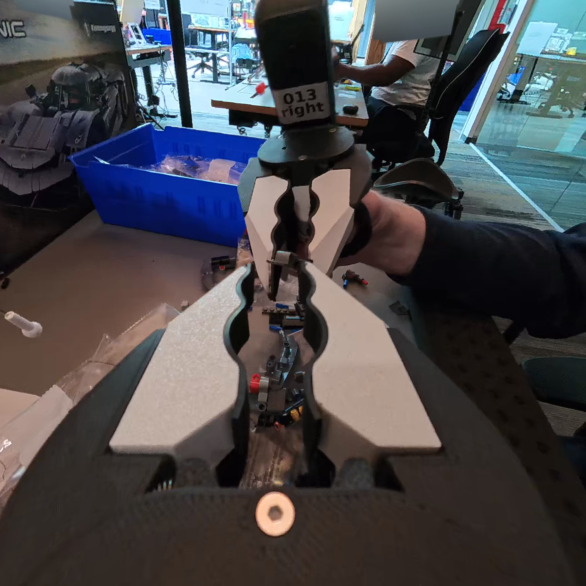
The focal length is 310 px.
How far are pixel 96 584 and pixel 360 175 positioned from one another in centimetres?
21.4

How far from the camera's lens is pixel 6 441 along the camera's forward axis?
196 mm

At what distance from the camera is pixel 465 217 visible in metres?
2.281

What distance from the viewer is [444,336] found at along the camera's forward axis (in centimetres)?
33.8

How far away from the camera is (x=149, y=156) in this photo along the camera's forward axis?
58.3 cm

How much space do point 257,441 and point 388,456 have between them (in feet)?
0.691

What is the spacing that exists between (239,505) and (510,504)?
0.047 metres

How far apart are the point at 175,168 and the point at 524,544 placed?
24.33 inches

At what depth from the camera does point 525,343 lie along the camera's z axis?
1.429 metres

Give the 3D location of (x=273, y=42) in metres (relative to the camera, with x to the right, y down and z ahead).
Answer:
(-0.012, -0.154, 0.193)

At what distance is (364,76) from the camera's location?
1615 mm

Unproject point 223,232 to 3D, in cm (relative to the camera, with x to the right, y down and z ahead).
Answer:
(-10.2, -8.8, 44.7)

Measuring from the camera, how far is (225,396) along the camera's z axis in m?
0.072

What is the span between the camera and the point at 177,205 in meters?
0.430

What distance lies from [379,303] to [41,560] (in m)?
0.392

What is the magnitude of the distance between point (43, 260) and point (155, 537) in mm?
483

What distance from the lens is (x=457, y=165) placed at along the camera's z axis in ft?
10.398

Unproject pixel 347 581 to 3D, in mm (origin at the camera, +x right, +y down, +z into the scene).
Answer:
(7, 39, 42)

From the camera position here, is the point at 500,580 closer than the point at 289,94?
Yes
